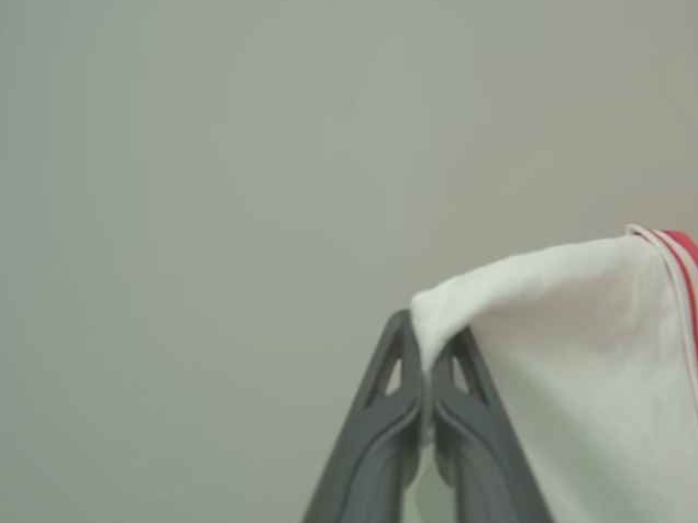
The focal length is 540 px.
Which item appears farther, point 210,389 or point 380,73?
point 210,389

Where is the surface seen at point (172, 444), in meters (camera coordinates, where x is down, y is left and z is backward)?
(0.116, 0.111, -0.343)

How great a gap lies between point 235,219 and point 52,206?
0.103 meters

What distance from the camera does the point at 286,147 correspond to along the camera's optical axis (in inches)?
12.20

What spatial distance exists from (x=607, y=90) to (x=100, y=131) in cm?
28.8

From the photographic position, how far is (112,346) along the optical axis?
0.330 m

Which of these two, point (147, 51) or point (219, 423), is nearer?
point (147, 51)

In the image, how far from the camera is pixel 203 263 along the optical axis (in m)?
0.321

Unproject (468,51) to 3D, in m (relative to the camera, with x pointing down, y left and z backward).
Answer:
(-0.118, -0.068, -0.301)

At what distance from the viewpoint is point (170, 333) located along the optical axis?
0.329 metres

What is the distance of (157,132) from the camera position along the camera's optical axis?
0.313 m

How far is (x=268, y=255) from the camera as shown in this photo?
1.046 ft

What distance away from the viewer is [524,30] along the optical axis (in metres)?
0.299

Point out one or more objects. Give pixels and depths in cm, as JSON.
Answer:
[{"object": "pale wall", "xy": [140, 133], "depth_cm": 31.3}]

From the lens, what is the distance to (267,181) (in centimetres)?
31.3

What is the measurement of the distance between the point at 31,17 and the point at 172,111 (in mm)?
88

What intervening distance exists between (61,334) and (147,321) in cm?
5.2
